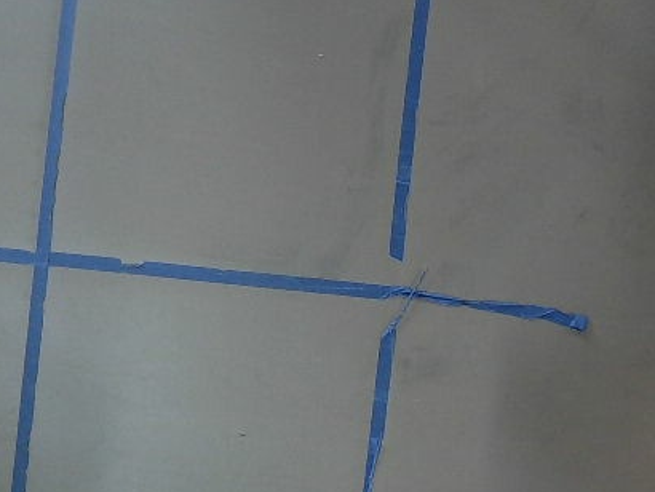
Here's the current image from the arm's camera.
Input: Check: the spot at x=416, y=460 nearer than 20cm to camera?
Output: Nope
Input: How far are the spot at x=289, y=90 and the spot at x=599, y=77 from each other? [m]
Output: 0.212m
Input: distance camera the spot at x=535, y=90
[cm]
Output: 51.7cm
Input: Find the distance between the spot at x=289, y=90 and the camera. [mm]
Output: 519mm
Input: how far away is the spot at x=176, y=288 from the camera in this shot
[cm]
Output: 51.3cm
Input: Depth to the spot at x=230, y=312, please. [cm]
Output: 51.2cm
